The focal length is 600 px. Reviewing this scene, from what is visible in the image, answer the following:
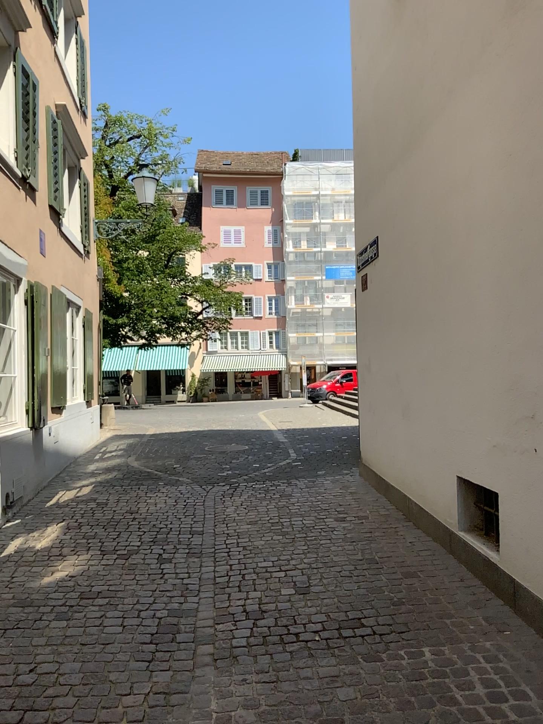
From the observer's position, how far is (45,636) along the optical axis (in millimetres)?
3137

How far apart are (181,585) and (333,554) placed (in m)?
1.12

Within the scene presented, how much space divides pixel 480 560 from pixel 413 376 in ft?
5.36

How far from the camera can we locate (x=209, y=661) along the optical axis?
2.88 m

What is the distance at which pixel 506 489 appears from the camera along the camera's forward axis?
3318mm

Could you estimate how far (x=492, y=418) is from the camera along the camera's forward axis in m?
3.51

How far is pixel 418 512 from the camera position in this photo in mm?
4938

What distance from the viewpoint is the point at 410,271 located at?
16.3ft

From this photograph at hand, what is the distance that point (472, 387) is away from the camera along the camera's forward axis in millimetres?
3795

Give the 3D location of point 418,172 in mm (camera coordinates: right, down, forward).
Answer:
(1125, -1445, 4664)

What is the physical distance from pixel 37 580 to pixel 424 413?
299cm

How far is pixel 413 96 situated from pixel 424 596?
12.0ft

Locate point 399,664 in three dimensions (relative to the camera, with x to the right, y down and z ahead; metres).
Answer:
(0.58, 1.40, 2.77)

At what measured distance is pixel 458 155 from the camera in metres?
3.88

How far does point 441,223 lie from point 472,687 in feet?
9.50

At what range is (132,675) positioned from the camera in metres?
2.77

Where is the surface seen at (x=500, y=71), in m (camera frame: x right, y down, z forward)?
(1.24, -1.57, 3.29)

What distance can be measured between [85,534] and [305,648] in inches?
103
